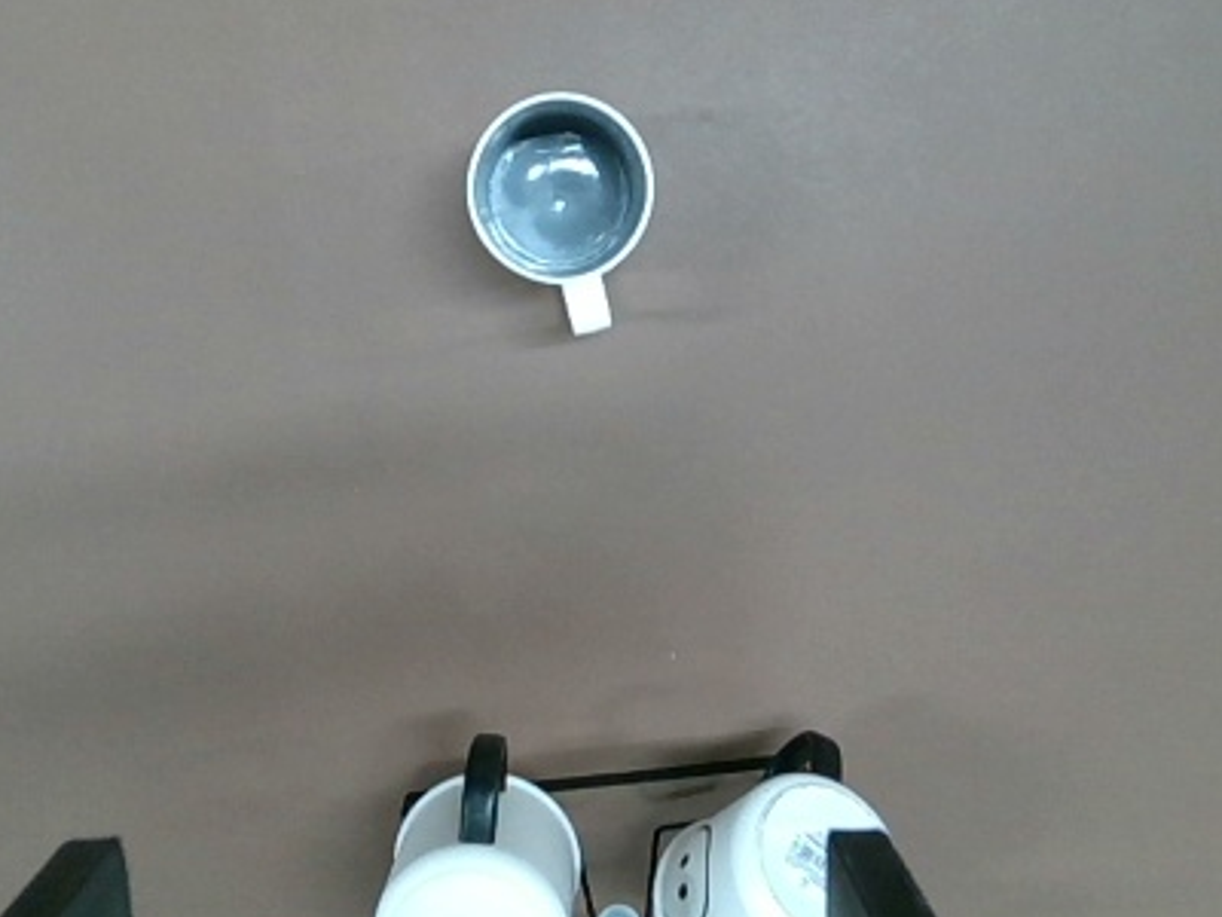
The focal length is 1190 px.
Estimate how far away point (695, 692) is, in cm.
64.8
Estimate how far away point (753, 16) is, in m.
0.59
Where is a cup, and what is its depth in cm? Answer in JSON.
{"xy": [560, 172], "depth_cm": 58.5}
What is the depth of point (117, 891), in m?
0.15
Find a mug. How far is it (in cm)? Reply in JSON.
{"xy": [743, 878], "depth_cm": 50.9}
